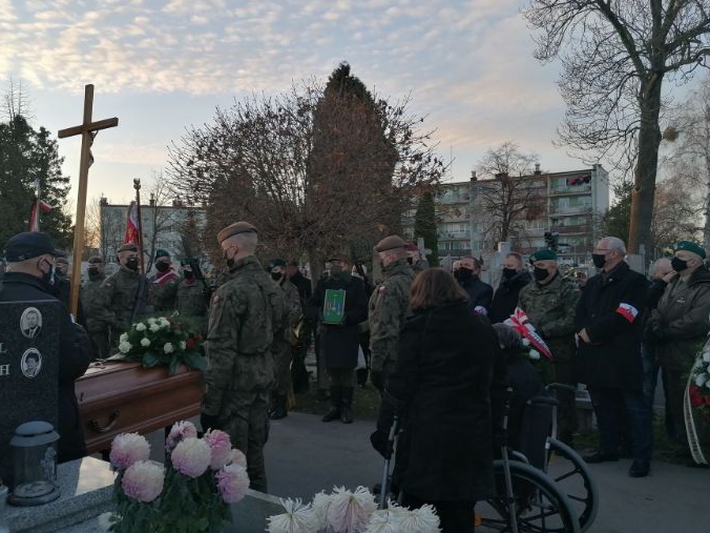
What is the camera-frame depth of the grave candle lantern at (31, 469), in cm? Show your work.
Edges: (34, 420), (33, 506)
Physical size parallel to the image plane ~ 39.0 cm
Size in the image = sqrt((34 - 33)**2 + (506 - 420)**2) = 86 px
Focal length ~ 600 px
Depth = focal length * physical size / size in the image = 600 * 39.0 / 86 = 272.1 cm
